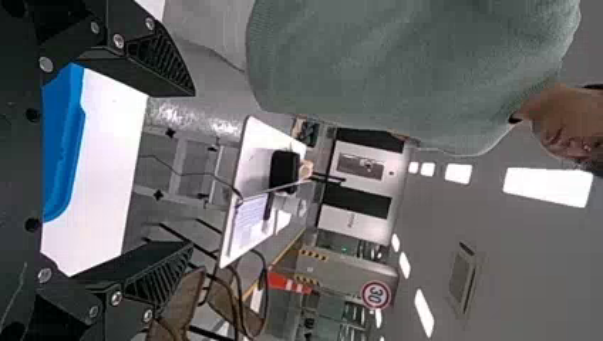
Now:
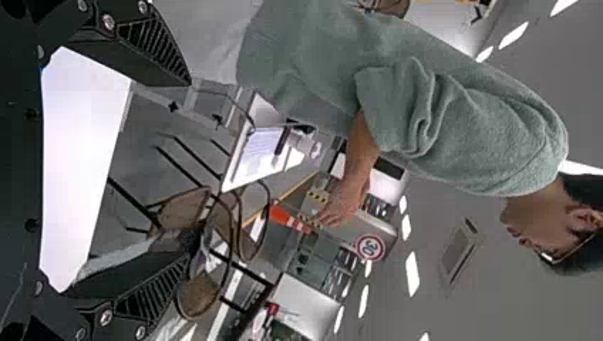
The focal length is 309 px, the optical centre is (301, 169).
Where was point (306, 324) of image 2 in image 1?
out of view
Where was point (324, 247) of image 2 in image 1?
[329, 306]
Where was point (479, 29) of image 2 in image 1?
hidden
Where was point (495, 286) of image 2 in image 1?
[508, 305]
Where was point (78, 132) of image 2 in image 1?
[91, 239]
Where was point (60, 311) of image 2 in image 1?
on the gripper
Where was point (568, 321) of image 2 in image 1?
[588, 326]
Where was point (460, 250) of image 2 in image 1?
[463, 276]
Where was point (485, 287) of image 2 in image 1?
[499, 309]
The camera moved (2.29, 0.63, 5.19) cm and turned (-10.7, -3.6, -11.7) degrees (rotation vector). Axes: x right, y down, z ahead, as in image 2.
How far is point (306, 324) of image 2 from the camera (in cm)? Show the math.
Same point in image 1: out of view, so can't triangulate
Depth by eye ≈ 699.4 cm
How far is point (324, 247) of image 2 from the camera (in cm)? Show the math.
Same point in image 1: (329, 306)
Lens distortion: small
Corrected for the turn = (329, 306) rotated by (10.7, 3.6, 11.7) degrees = (325, 247)
Disparity in x = 325 - 324 = 1 px, too small to triangulate
Depth by eye ≈ 859.1 cm
